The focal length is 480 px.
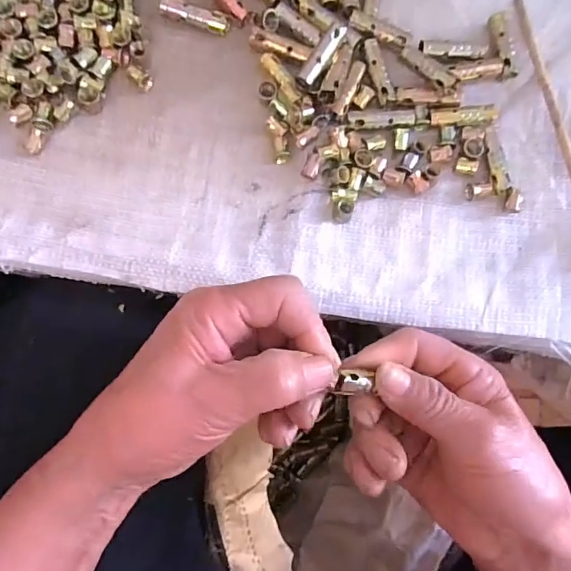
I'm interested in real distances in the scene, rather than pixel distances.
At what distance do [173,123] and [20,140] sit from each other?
86 millimetres

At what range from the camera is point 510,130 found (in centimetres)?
28.9

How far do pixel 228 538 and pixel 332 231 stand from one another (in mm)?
230

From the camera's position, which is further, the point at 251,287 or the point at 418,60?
the point at 418,60

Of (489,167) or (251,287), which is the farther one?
(489,167)

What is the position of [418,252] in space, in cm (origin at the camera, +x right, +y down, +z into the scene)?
(7.8, -1.9, 28.0)

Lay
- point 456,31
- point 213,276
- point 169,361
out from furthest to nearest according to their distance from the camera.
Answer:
point 456,31 > point 213,276 > point 169,361

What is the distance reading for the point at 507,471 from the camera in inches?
8.40

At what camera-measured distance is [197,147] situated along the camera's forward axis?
28.3 cm

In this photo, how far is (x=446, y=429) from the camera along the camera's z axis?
216 millimetres

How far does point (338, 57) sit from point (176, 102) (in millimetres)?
99

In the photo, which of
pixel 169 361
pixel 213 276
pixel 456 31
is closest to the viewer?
pixel 169 361

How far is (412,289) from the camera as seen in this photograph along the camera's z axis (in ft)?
0.90

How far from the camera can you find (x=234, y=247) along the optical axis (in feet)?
0.90

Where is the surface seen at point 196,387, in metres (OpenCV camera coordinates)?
(-0.037, 0.043, 0.200)

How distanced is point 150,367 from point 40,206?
12.8 centimetres

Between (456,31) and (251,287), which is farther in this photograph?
(456,31)

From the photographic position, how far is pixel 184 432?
20.0cm

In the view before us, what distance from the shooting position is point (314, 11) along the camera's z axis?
286 mm

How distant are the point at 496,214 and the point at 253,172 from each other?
0.14 metres

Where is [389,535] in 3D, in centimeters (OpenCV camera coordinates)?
(8.0, 19.3, 37.0)

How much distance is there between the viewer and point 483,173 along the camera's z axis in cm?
28.4

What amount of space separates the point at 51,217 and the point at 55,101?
0.221 feet
